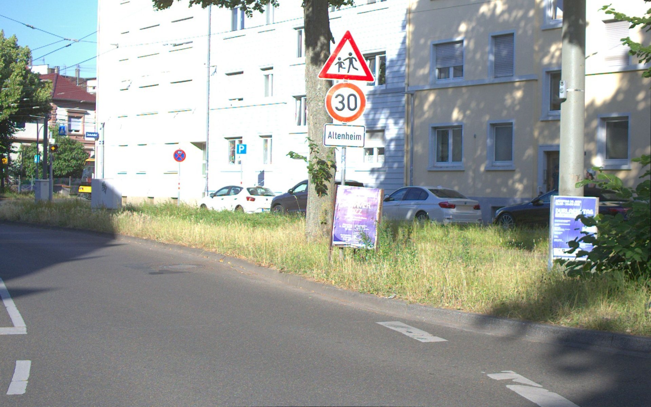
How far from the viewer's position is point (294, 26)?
4928cm

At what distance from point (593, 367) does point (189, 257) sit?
12.5 m

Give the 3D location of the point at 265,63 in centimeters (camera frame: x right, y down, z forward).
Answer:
(-253, -595, 5119)

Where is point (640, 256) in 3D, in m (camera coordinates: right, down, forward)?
(3.19, 0.57, 11.69)

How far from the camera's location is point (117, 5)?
63998 millimetres

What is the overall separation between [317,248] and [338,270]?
179 inches

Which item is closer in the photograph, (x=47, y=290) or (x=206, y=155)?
(x=47, y=290)

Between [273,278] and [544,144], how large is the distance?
870 inches

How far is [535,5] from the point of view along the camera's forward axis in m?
37.6

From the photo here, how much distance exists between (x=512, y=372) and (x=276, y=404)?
2053 mm

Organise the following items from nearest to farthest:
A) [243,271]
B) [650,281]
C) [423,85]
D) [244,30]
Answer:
[650,281] → [243,271] → [423,85] → [244,30]

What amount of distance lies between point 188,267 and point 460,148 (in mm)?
23493

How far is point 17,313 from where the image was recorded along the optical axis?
41.4 feet

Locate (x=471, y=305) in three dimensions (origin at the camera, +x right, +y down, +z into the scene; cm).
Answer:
(153, 108, 1198)

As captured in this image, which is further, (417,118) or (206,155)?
(206,155)

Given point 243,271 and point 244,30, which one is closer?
point 243,271

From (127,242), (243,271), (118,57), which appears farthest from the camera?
(118,57)

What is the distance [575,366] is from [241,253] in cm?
1157

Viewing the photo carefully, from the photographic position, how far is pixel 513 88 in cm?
3845

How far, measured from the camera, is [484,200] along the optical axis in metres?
34.9

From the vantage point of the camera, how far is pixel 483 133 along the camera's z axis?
39616mm

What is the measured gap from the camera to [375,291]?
1376cm

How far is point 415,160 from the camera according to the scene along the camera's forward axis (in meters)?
42.5
